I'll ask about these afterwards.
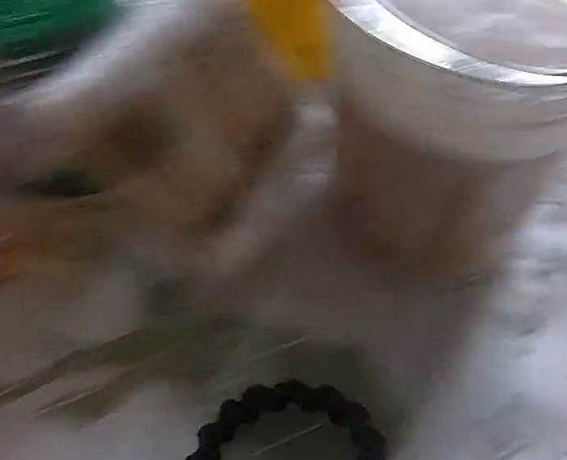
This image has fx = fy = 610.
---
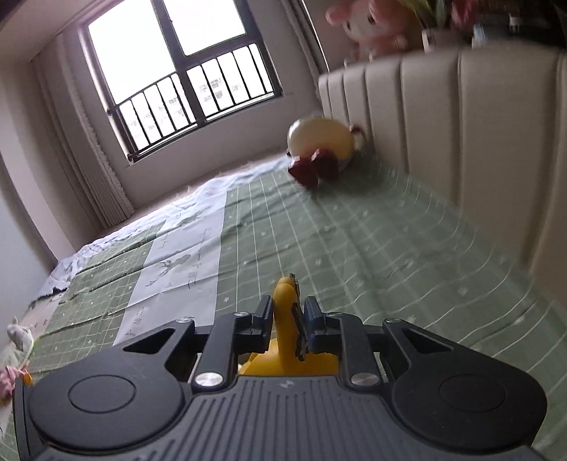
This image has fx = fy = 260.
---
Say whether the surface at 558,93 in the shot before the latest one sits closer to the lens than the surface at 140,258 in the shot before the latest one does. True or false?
true
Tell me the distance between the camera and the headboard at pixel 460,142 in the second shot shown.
13.7 in
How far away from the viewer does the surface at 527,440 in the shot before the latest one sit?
6.6 in
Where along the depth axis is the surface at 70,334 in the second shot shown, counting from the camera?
22.7 in
